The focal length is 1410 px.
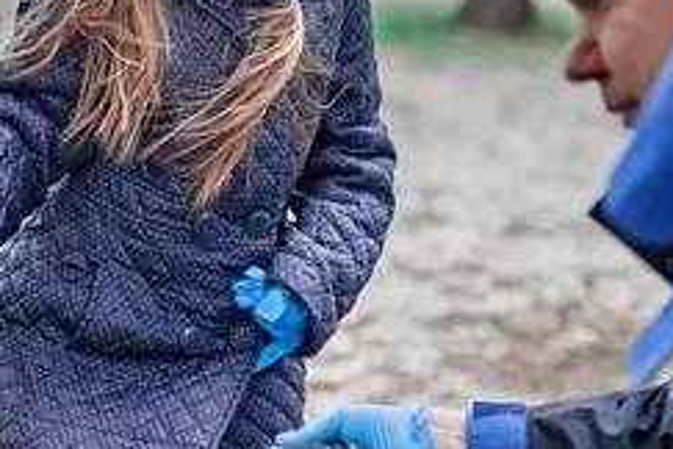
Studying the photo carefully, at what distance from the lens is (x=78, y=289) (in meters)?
2.07

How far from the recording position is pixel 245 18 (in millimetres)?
2121

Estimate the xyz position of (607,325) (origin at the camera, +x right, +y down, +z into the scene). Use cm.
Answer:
(93, 35, 494)

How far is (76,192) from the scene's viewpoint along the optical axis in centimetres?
212

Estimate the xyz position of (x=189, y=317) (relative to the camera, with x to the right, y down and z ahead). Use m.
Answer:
(-0.22, 0.14, 2.11)

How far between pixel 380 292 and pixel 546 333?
698 millimetres

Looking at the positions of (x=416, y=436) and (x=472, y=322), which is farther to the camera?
(x=472, y=322)

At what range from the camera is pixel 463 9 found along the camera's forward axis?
13.6m

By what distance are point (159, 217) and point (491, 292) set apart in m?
3.29

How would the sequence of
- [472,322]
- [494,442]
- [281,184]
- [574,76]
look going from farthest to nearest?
[472,322]
[281,184]
[494,442]
[574,76]

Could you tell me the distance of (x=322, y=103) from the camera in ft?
7.22

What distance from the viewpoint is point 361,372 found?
4.37m

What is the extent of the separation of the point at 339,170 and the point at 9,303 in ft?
1.83

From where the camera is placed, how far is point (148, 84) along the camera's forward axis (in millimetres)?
2031

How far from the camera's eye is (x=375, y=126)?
90.3 inches

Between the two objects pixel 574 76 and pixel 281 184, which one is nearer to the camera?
pixel 574 76

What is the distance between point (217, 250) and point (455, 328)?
2.78 metres

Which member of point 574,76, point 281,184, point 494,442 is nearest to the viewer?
point 574,76

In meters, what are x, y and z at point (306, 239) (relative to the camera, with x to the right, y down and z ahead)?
(-0.05, 0.02, 2.15)

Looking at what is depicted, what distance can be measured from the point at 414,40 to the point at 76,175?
36.2ft

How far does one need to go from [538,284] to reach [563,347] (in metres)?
0.76

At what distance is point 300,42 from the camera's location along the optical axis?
6.88ft

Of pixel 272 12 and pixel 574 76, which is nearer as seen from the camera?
pixel 574 76
